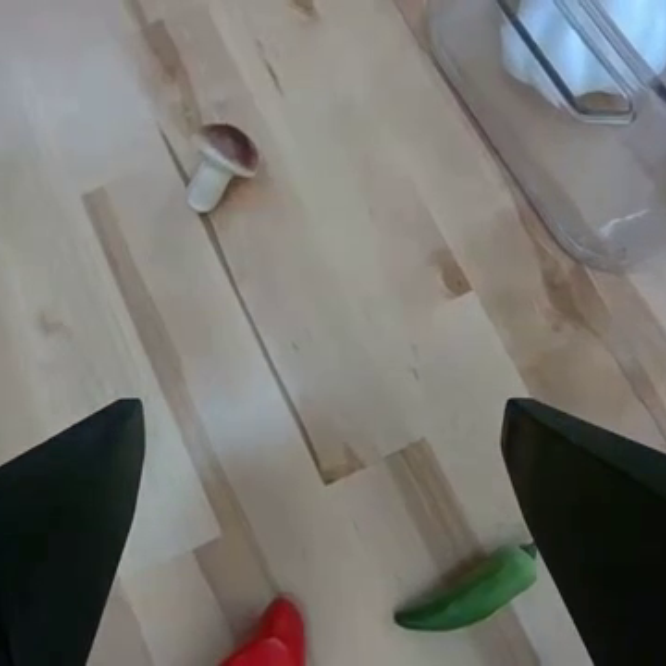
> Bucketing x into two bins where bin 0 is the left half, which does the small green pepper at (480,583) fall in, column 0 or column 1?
column 1
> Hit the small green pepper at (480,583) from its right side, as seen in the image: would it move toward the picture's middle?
yes
